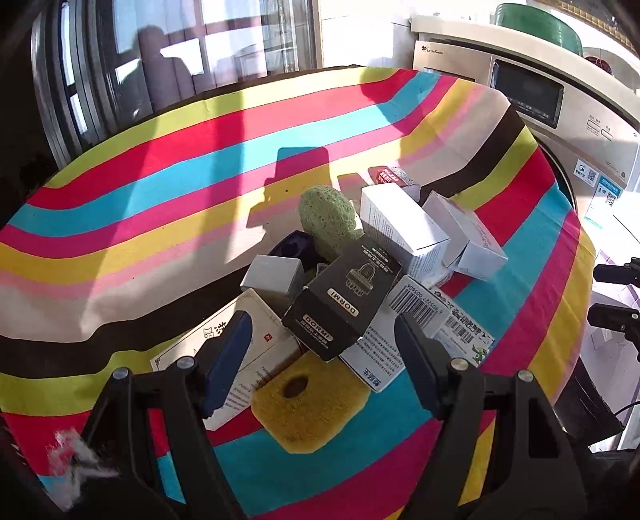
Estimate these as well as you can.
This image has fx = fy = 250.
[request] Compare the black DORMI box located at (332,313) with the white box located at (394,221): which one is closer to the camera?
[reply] black DORMI box
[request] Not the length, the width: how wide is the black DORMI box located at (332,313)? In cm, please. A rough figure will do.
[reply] 4
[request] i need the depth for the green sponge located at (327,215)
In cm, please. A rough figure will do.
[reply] 20
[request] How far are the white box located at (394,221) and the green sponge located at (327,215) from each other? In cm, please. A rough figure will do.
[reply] 6
